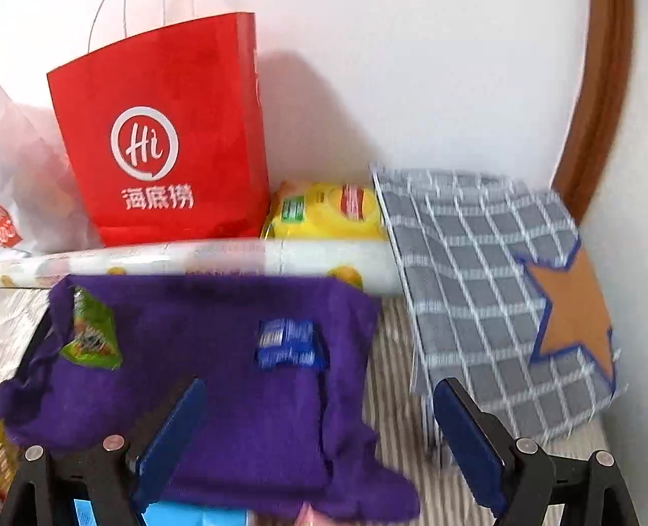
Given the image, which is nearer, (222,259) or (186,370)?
(186,370)

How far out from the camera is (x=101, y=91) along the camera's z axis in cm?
21.2

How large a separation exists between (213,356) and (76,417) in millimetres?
153

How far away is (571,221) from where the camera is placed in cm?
30.4

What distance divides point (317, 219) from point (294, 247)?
64 mm

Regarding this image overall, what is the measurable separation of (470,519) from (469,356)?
135 millimetres

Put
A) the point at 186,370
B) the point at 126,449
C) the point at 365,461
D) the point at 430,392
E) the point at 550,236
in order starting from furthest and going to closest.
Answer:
the point at 550,236
the point at 186,370
the point at 430,392
the point at 365,461
the point at 126,449

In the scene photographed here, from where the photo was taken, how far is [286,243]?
0.307m

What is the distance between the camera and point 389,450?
0.205 m

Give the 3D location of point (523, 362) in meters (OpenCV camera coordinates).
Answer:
(0.184, 0.086, 0.232)

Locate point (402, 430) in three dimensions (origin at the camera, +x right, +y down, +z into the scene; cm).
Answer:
(6.5, 13.3, 21.9)

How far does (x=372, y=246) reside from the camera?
31.2cm

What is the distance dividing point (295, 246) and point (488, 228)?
220 mm

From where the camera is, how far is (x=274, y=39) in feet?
0.978

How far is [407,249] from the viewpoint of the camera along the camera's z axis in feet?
0.849

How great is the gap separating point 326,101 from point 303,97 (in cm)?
2.8

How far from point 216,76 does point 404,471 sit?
1.152ft

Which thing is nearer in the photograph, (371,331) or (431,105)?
(371,331)

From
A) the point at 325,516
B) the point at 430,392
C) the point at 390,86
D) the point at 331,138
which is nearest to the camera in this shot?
the point at 325,516

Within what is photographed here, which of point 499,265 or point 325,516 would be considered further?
point 499,265

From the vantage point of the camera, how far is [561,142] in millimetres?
360

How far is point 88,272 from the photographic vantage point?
283 mm

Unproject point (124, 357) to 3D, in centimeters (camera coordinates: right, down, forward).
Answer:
(-19.3, 8.7, 24.5)
